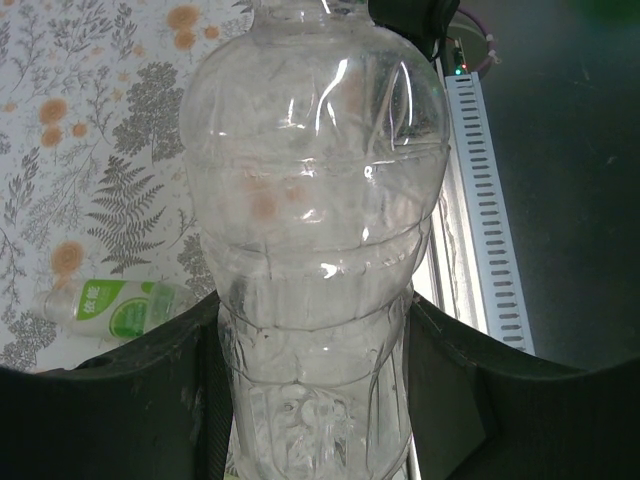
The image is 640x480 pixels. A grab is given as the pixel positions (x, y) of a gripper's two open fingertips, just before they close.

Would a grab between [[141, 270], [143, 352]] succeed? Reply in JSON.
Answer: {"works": true}

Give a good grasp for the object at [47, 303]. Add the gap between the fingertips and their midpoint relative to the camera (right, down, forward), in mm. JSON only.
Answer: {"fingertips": [[92, 348], [104, 274]], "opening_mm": 77, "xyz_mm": [-228, 73, 407]}

